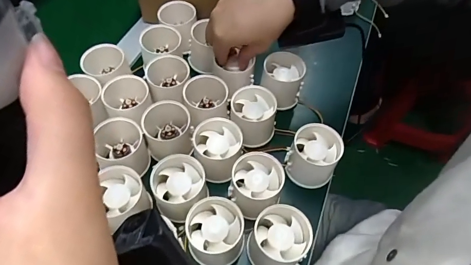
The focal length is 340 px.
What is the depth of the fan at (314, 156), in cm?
36.9
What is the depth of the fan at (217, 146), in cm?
36.7
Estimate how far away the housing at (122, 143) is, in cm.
36.4
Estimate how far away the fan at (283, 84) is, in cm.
42.4
